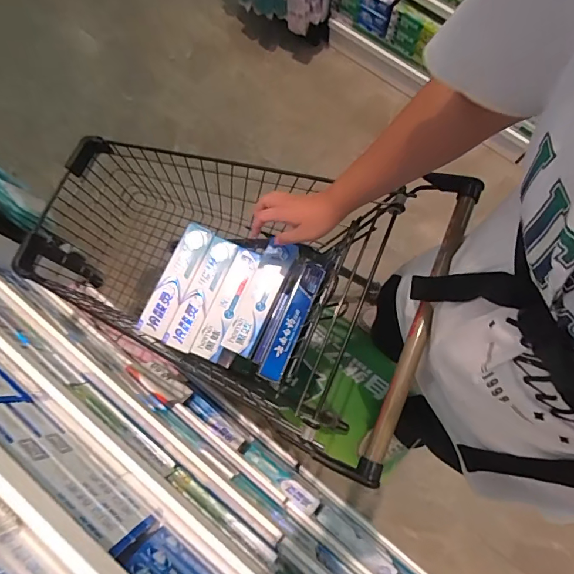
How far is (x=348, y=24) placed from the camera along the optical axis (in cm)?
152.8

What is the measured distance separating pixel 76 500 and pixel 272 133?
1480mm

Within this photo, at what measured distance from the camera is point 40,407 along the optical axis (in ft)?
1.811

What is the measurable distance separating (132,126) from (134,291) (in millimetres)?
897

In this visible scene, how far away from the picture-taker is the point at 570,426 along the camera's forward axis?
1.114 feet

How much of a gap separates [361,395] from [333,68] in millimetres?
1251

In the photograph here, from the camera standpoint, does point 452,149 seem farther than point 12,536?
Yes

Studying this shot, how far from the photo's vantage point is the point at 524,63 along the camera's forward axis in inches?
13.65

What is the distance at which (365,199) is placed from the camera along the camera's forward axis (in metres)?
0.589

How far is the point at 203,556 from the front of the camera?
0.529 m

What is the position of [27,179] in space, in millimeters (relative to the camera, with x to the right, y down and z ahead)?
(-941, -388, 1501)

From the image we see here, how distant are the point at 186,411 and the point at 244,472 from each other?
0.696ft

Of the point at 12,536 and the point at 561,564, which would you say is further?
the point at 561,564

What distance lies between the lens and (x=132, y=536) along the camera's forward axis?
45.7cm

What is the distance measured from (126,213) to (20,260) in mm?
316

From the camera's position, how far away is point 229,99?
5.438 feet

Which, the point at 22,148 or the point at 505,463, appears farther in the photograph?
the point at 22,148

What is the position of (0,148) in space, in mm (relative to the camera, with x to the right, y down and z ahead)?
(-994, -479, 1436)

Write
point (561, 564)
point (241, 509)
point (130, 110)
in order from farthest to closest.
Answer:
point (130, 110) → point (561, 564) → point (241, 509)

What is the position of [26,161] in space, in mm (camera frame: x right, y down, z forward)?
(-933, -451, 1484)

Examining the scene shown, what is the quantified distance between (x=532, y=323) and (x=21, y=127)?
2.025m

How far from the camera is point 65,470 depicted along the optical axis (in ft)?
1.546

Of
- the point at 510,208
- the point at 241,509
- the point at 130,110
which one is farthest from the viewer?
the point at 130,110
